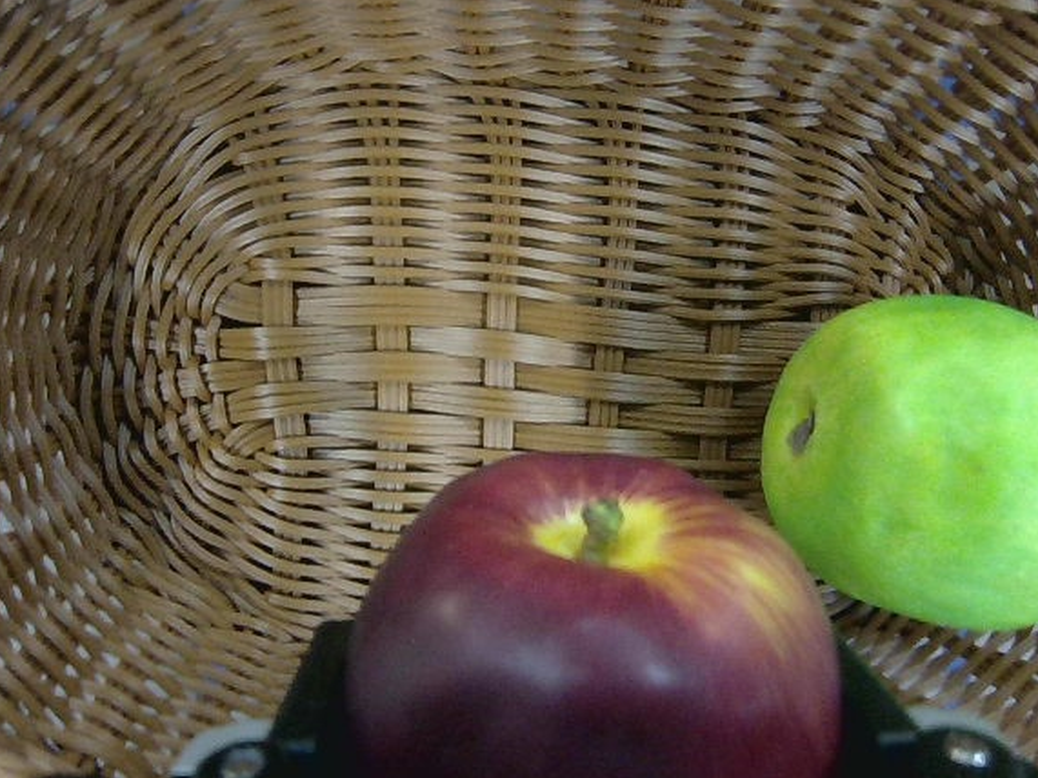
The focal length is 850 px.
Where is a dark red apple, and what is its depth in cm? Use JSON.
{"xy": [593, 638], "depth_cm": 12.8}
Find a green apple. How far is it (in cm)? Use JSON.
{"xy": [929, 457], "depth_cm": 17.9}
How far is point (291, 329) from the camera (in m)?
0.237
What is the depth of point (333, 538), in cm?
24.1
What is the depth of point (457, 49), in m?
0.235
